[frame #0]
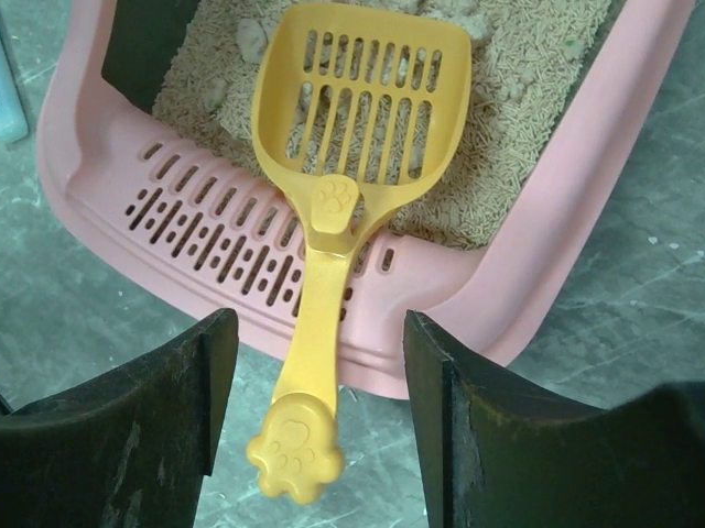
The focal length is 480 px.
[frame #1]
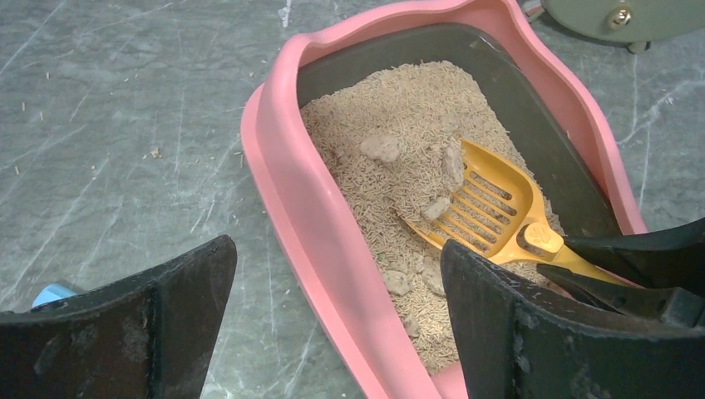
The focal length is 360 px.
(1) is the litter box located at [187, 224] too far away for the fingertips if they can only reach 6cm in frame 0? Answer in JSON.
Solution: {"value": true}
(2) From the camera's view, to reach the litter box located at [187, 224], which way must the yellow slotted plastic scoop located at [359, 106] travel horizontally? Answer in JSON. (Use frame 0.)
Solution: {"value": "left"}
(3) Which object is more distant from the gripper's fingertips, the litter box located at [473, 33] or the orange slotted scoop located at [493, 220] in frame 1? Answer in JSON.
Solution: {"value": "litter box"}
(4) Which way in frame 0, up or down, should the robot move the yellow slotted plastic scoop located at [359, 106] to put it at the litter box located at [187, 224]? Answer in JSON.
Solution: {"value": "down"}
